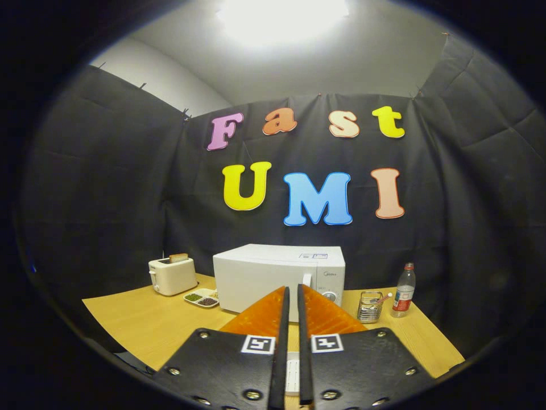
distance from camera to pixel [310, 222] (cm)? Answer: 89 cm
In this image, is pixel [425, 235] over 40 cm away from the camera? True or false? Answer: True
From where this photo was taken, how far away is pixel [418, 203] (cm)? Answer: 74 cm
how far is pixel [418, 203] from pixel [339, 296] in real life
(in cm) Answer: 72 cm
